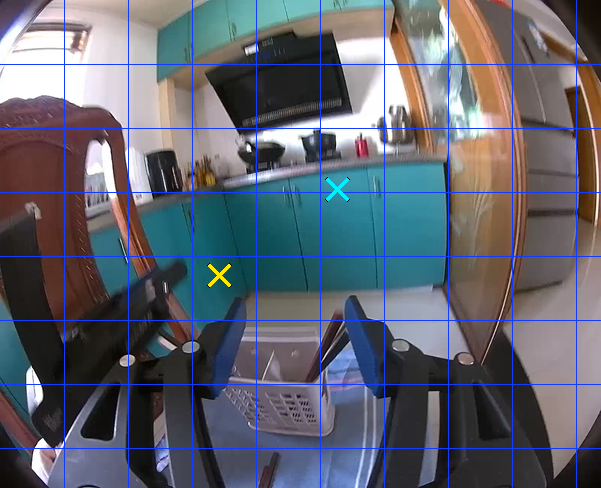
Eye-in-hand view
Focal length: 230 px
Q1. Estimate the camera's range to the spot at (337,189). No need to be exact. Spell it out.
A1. one hundred seventeen centimetres

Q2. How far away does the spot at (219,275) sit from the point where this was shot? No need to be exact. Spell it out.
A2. one hundred twenty-five centimetres

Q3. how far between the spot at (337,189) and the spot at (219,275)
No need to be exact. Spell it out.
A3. eighty centimetres

